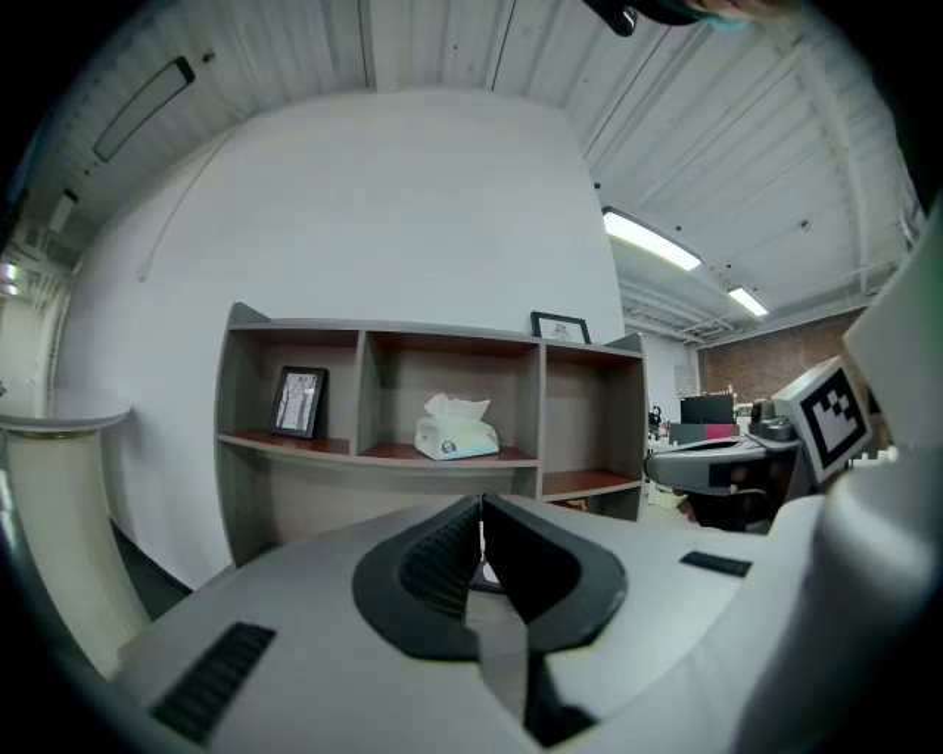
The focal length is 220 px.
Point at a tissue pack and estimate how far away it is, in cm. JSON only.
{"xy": [456, 430], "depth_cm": 35.4}
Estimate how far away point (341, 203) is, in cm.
47.5
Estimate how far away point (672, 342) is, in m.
3.454
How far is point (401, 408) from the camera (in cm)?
45.3
